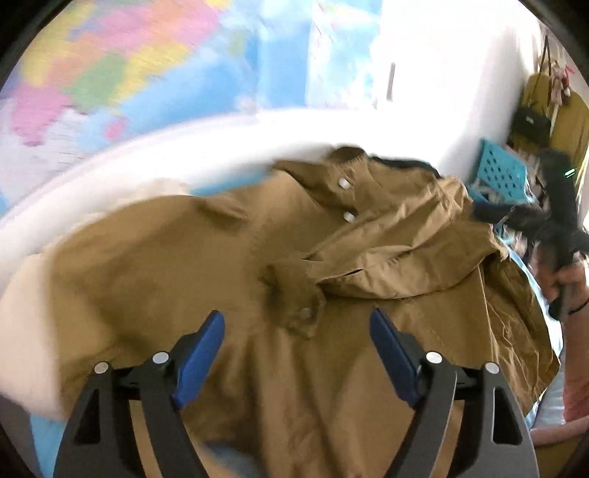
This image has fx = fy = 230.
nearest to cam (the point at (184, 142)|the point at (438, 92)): The point at (184, 142)
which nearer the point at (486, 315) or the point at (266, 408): The point at (266, 408)
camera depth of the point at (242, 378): 19 cm
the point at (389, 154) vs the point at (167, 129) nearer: The point at (167, 129)
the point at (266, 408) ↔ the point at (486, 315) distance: 30 cm
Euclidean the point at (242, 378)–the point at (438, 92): 68 cm
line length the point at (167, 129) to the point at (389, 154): 46 cm
